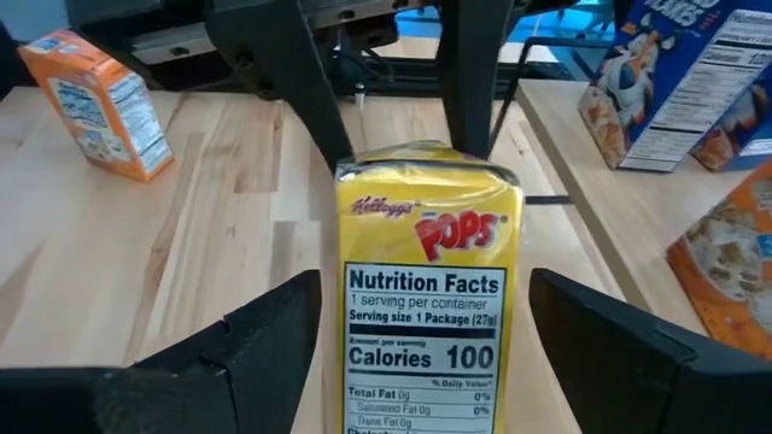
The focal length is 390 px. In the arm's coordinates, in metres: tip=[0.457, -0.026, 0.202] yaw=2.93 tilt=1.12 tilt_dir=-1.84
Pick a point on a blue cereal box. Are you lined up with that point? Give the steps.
Blue cereal box: at (736, 146)
Going straight down, the gripper lands at: (431, 283)
Offset right in the picture ≈ 0.211 m
Offset up in the picture ≈ 0.140 m
Picture right, in the arm's axes = (cos(yaw), sin(yaw)) = (cos(2.93), sin(2.93)) = (-0.978, 0.210)
Picture up, in the arm's axes = (-sin(yaw), cos(yaw)) = (-0.210, -0.978)
Move = offset right × picture right + offset up × picture up = 0.211 × (-0.978, 0.210) + 0.140 × (-0.210, -0.978) = (-0.236, -0.093) m
New position = tip + move = (0.457, -0.026) + (-0.236, -0.093) = (0.221, -0.119) m
Distance to move = √((-0.236)² + (-0.093)²) = 0.254 m
Lined up (within 0.02 m)? 0.254 ≥ 0.02, so no
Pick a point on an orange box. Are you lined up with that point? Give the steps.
Orange box: at (94, 91)
Going straight down, the gripper lands at: (431, 283)
Offset right in the picture ≈ -0.250 m
Offset up in the picture ≈ 0.234 m
Picture right, in the arm's axes = (cos(yaw), sin(yaw)) = (cos(2.93), sin(2.93)) = (-0.978, 0.210)
Picture up, in the arm's axes = (-sin(yaw), cos(yaw)) = (-0.210, -0.978)
Move = offset right × picture right + offset up × picture up = -0.250 × (-0.978, 0.210) + 0.234 × (-0.210, -0.978) = (0.195, -0.281) m
New position = tip + move = (0.457, -0.026) + (0.195, -0.281) = (0.652, -0.307) m
Distance to move = √(0.195² + (-0.281)²) = 0.342 m
Lined up (within 0.02 m)? 0.342 ≥ 0.02, so no
